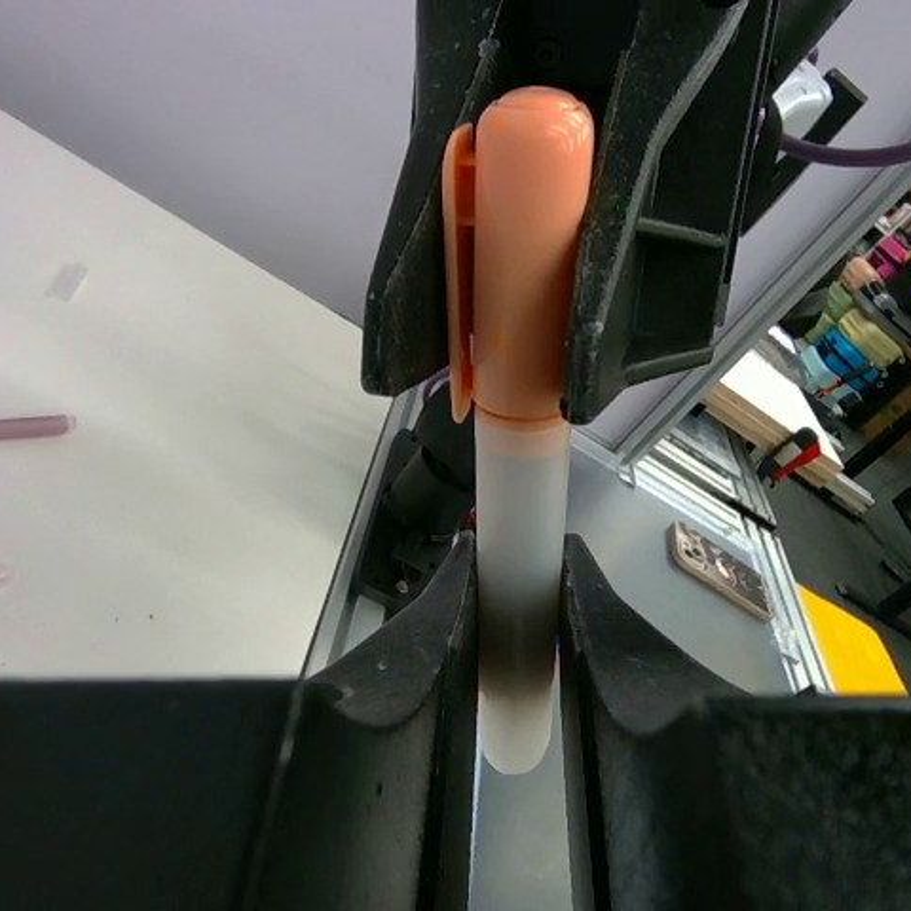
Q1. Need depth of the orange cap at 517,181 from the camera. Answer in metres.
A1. 0.089 m or so.

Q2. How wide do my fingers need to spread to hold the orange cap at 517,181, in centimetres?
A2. About 1.7 cm across.

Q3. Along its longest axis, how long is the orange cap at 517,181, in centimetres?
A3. Maybe 4.1 cm.

